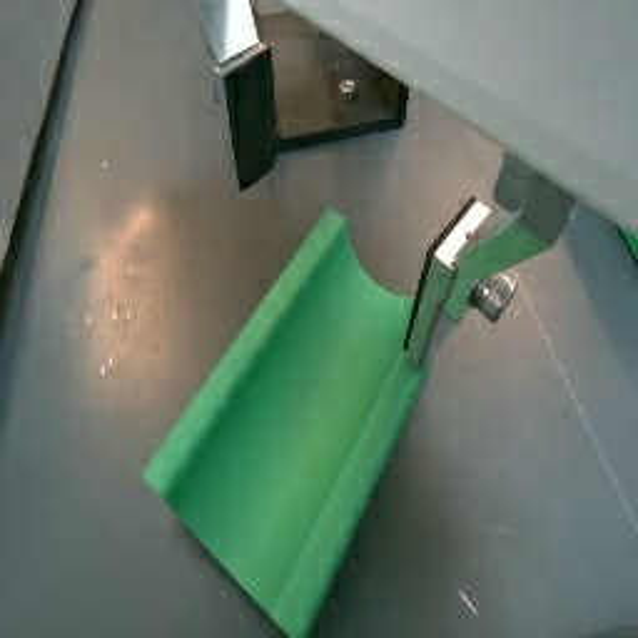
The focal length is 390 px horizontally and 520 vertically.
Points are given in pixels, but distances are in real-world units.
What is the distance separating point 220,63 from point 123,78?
18.2 cm

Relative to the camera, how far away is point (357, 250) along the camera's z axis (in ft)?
0.655

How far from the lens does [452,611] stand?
0.129 metres

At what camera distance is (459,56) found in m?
0.064

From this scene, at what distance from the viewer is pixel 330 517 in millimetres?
133

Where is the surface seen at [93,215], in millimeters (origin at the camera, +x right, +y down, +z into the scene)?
(-124, -44, 220)

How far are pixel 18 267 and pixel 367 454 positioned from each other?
19.6 cm

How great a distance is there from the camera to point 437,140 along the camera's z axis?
0.771 ft

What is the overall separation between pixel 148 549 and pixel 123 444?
0.116 ft

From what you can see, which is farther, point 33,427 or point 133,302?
point 133,302

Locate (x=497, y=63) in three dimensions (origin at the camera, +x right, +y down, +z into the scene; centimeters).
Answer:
(3.0, -3.1, 6.1)

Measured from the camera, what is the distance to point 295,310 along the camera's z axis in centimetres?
16.4

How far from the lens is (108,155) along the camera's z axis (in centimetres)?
24.3

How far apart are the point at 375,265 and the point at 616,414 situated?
0.111 m

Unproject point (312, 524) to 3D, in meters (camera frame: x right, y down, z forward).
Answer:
(0.000, 0.055, 0.137)

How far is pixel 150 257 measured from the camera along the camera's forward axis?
0.204 m

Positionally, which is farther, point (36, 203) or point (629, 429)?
point (36, 203)

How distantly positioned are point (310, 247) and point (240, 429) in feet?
0.217

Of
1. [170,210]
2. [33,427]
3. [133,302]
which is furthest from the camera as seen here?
[170,210]

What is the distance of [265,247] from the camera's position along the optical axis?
8.02 inches

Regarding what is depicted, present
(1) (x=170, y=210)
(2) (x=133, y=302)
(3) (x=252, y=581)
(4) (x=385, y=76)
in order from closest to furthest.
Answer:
1. (3) (x=252, y=581)
2. (2) (x=133, y=302)
3. (1) (x=170, y=210)
4. (4) (x=385, y=76)
